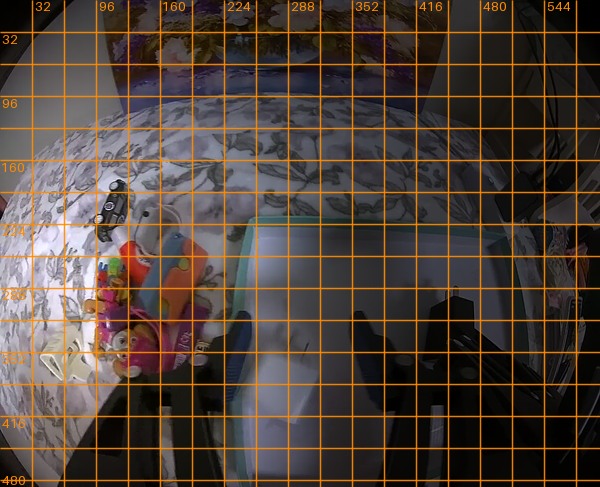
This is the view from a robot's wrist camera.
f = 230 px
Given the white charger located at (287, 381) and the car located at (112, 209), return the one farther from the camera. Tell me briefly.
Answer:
Farther: the car
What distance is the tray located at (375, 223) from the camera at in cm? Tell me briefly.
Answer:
It's 19 cm away.
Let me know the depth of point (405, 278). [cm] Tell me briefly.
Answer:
Looks like 19 cm.
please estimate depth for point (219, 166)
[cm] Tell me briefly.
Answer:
The camera is 23 cm from point (219, 166).
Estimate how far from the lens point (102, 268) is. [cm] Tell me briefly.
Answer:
Approximately 16 cm.
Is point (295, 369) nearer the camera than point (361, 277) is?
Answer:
Yes
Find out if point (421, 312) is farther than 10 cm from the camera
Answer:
Yes
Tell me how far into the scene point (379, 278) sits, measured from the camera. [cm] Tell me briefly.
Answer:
Roughly 19 cm.
